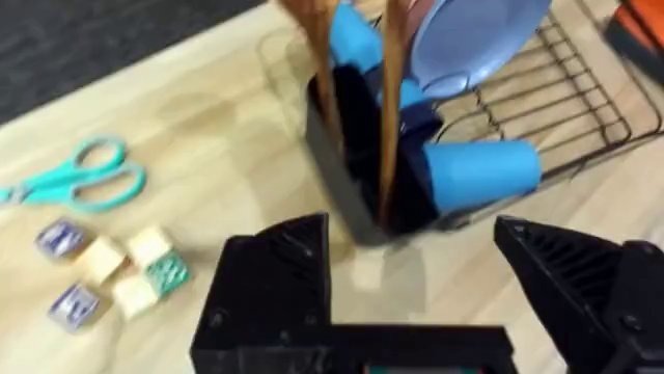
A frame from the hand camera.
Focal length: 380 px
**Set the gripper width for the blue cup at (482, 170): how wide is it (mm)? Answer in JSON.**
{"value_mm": 59}

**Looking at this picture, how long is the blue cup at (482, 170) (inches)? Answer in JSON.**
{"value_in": 4.1}

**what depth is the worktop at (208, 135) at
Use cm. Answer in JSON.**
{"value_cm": 41.3}

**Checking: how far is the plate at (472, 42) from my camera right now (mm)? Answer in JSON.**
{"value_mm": 434}

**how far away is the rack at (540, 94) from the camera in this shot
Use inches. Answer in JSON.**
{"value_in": 20.3}

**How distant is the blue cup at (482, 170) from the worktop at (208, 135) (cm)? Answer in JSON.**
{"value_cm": 28.4}

